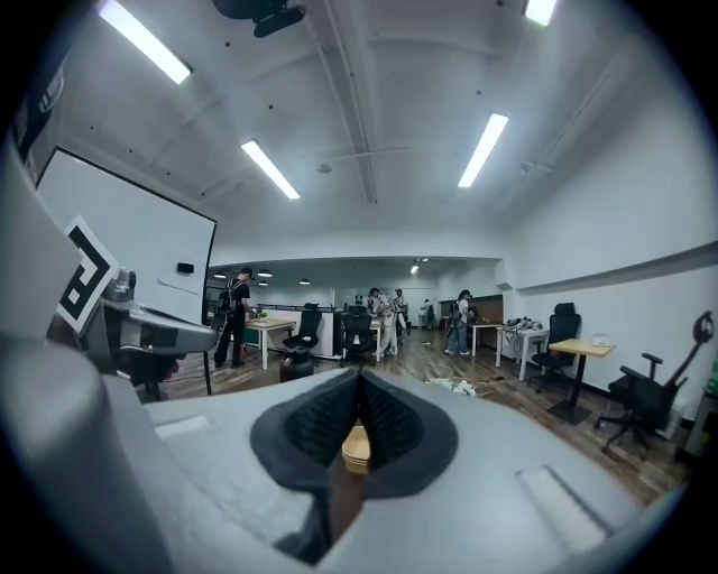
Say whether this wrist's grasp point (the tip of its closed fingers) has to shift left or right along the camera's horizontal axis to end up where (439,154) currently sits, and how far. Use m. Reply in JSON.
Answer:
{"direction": "right", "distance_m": 1.228}

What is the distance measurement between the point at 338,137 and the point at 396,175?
1209 millimetres

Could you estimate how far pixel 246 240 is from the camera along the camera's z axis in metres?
3.99

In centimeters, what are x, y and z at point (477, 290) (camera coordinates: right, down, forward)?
(338.6, 3.0, 432.4)

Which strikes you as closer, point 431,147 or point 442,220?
point 431,147

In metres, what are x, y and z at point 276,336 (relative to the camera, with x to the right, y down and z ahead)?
(-1.855, 1.050, 3.494)

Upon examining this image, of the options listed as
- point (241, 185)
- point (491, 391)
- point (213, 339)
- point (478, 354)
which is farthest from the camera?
point (478, 354)

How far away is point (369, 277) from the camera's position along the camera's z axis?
541.9 centimetres

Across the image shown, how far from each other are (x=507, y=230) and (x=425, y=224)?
1.76m

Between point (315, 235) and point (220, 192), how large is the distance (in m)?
2.68

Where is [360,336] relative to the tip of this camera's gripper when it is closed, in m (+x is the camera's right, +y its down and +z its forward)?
(0.022, 0.773, 2.805)

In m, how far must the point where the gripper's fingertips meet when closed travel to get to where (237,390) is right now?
0.80

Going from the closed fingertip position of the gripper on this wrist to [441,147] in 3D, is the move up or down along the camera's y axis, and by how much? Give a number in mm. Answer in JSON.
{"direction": "up", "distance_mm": 2160}

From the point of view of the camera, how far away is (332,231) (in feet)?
11.67

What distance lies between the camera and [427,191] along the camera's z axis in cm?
299.3

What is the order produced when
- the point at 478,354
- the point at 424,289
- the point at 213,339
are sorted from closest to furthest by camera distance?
the point at 213,339
the point at 478,354
the point at 424,289

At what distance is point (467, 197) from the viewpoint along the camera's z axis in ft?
9.49

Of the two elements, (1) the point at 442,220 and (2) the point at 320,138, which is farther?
(1) the point at 442,220

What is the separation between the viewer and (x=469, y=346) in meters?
4.00

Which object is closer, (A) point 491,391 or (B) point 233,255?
(A) point 491,391

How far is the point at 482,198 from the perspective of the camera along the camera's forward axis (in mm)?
2804

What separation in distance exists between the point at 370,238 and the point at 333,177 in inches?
55.47

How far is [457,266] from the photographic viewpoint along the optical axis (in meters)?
5.21

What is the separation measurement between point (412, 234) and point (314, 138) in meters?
2.44

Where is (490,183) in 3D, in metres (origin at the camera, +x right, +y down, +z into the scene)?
(2.367, -1.930, 2.313)

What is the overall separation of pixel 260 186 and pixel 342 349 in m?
3.95

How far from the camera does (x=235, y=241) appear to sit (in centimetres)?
407.6
